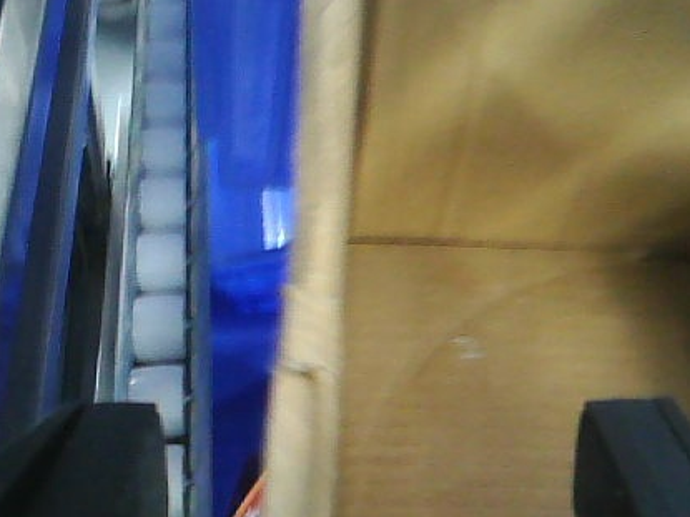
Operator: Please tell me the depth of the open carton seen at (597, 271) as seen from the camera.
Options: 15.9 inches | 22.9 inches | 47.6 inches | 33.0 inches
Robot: 15.9 inches
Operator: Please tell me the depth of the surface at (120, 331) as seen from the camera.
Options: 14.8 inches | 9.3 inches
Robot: 14.8 inches
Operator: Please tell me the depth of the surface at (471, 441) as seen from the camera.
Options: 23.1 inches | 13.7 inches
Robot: 13.7 inches
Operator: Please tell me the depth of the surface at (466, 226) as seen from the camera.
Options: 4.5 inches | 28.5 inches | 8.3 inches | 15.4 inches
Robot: 15.4 inches
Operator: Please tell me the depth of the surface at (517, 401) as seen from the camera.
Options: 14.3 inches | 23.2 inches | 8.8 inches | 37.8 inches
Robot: 14.3 inches
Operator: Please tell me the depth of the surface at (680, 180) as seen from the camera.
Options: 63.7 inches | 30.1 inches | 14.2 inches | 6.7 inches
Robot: 14.2 inches
